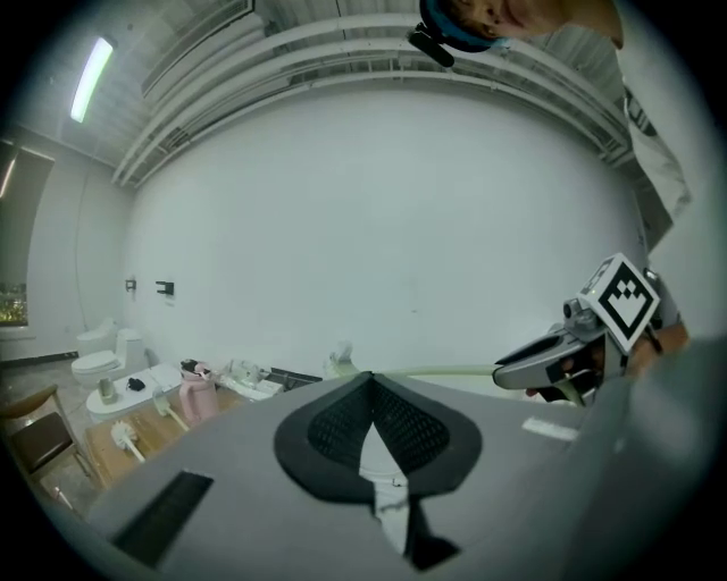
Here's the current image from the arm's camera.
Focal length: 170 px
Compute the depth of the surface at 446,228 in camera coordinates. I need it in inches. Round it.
28 in
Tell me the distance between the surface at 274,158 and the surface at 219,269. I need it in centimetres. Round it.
76 cm
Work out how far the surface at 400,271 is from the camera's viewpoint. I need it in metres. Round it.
0.72 m
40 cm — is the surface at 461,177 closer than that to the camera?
no
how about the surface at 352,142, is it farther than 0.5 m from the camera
yes
